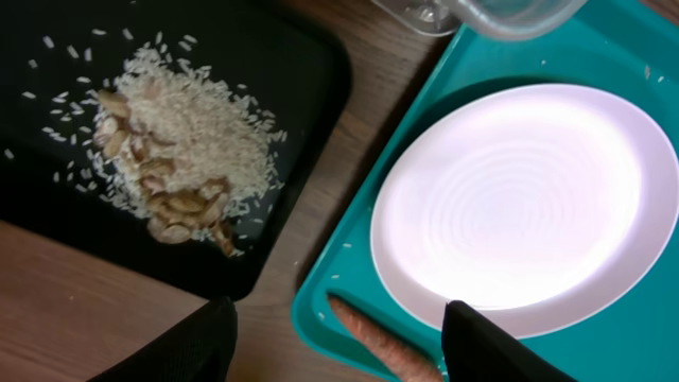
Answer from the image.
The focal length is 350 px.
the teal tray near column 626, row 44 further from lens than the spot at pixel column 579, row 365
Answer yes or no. no
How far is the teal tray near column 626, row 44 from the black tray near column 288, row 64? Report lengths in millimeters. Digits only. 185
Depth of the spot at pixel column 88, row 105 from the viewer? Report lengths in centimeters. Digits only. 21.5
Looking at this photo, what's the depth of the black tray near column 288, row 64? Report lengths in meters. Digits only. 0.200
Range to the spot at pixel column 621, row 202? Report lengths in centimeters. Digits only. 21.6
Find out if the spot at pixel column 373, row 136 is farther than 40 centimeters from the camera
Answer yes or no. no
